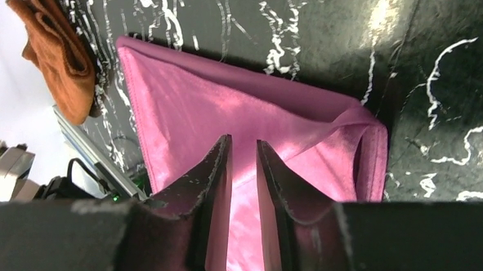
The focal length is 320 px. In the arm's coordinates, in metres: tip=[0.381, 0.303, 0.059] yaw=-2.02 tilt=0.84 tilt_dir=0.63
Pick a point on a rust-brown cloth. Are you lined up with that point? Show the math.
Rust-brown cloth: at (55, 50)
Going straight down, the gripper lands at: (285, 118)
Error right in the image ≈ -0.341 m
Error up in the image ≈ -0.042 m (measured in the arm's xy plane; from this camera angle, the point appears above the landing spot)
Image right, in the arm's axes = (cos(yaw), sin(yaw)) = (cos(-2.02), sin(-2.02)) = (-0.434, -0.901)
Image up, in the arm's axes = (-sin(yaw), cos(yaw)) = (0.901, -0.434)
Move = error right × image right + error up × image up = -0.341 × (-0.434, -0.901) + (-0.042) × (0.901, -0.434) = (0.110, 0.325) m
Goal = tip + move = (0.381, 0.303) + (0.110, 0.325) = (0.491, 0.628) m
Length of the move = √(0.110² + 0.325²) = 0.343 m
Lined up (within 0.02 m)? 0.343 ≥ 0.02, so no
